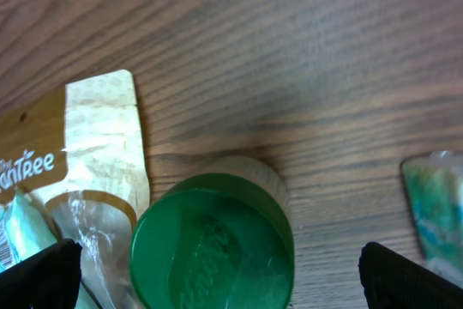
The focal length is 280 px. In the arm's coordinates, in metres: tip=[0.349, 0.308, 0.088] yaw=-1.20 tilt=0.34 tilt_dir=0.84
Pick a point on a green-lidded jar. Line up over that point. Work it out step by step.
Green-lidded jar: pixel (211, 245)
Where the gripper would land: (230, 244)
Gap right in the image ≈ -0.008 m
Gap up in the image ≈ 0.000 m
Image right, in the arm's axes = (cos(yaw), sin(yaw)) = (cos(-1.20), sin(-1.20)) = (0.362, -0.932)
Image up, in the arm's axes = (-sin(yaw), cos(yaw)) = (0.932, 0.362)
Move = gap right × image right + gap up × image up = -0.008 × (0.362, -0.932) + 0.000 × (0.932, 0.362) = (-0.003, 0.007) m
Goal = tip + move = (0.349, 0.308) + (-0.003, 0.007) = (0.346, 0.315) m
Distance to move = √((-0.003)² + 0.007²) = 0.008 m
Lined up before the move (within 0.02 m)? 0.008 < 0.02, so yes
